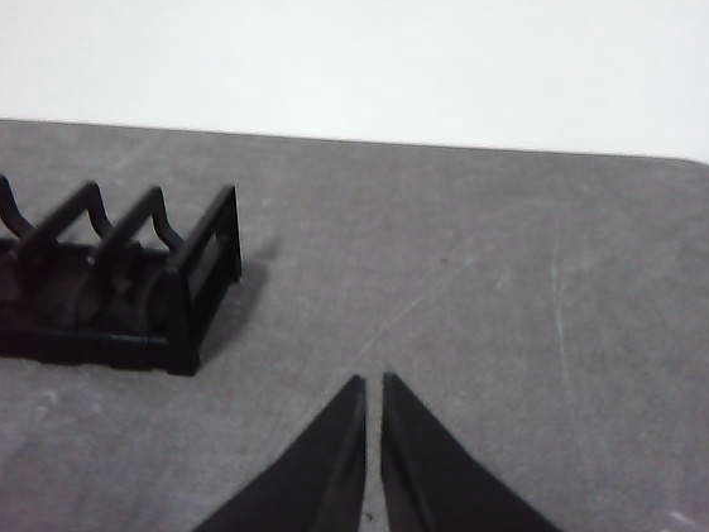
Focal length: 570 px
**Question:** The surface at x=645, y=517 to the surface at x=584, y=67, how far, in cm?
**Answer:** 54.7 cm

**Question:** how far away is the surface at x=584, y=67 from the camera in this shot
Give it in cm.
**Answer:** 67.2 cm

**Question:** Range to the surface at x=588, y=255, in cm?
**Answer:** 50.5 cm

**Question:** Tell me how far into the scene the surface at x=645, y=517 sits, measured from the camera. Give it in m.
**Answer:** 0.284 m

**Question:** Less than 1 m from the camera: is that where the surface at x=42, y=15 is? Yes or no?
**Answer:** yes

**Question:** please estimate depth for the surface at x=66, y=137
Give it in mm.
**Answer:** 694 mm

